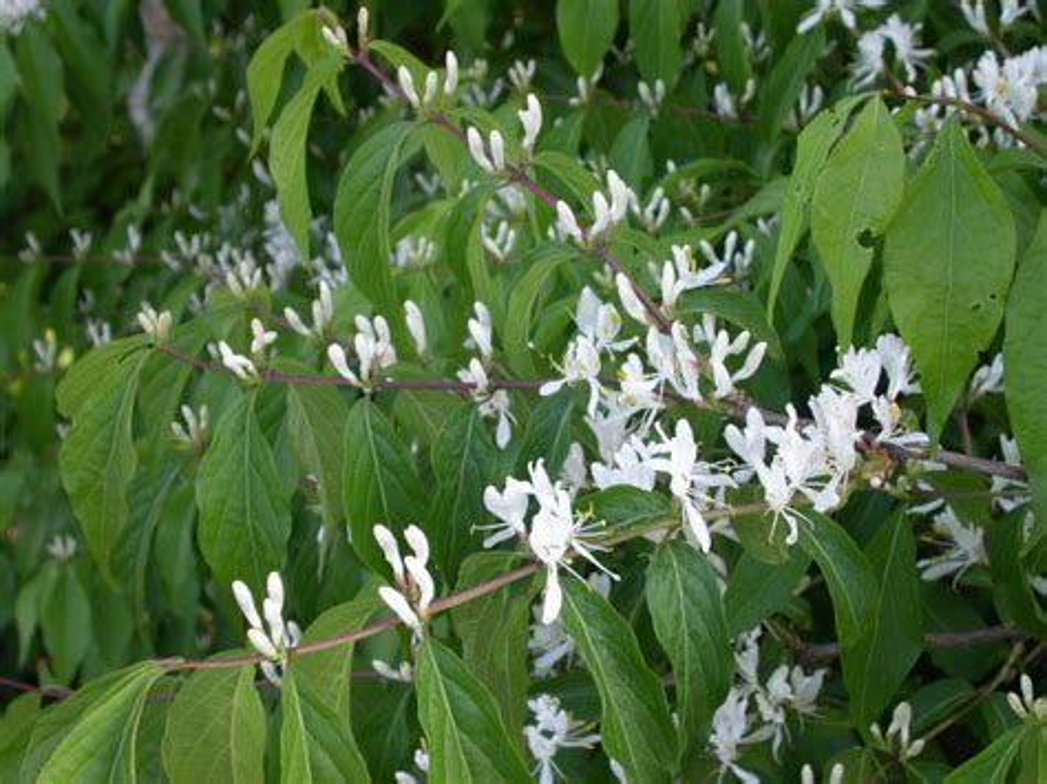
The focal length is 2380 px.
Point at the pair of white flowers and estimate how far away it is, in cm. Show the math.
Position in the image: (544, 528)
Endpoints: (511, 478), (562, 604)
Size in pixels = √((562 − 511)² + (604 − 478)²) = 136 px
Actual size ≈ 3.0 cm
Depth = focal length × actual size / size in pixels = 2380 × 3.0 / 136 = 52.5 cm
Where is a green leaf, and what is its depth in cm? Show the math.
Position in the image: (948, 268)
Endpoints: (935, 440), (957, 122)
Size in pixels = √((957 − 935)² + (440 − 122)²) = 319 px
Actual size ≈ 6.9 cm
Depth = focal length × actual size / size in pixels = 2380 × 6.9 / 319 = 51.5 cm
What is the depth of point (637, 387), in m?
0.575
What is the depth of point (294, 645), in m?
0.537
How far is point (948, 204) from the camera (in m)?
0.521
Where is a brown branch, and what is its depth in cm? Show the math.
Position in the image: (928, 639)
Endpoints: (796, 652), (1023, 632)
Size in pixels = √((1023 − 796)² + (652 − 632)²) = 228 px
Actual size ≈ 6.6 cm
Depth = focal length × actual size / size in pixels = 2380 × 6.6 / 228 = 68.9 cm
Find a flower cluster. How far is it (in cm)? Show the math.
Position in the image: (272, 621)
Endpoints: (266, 579), (279, 683)
Size in pixels = √((279 − 266)² + (683 − 579)²) = 105 px
Actual size ≈ 2.3 cm
Depth = focal length × actual size / size in pixels = 2380 × 2.3 / 105 = 52.1 cm
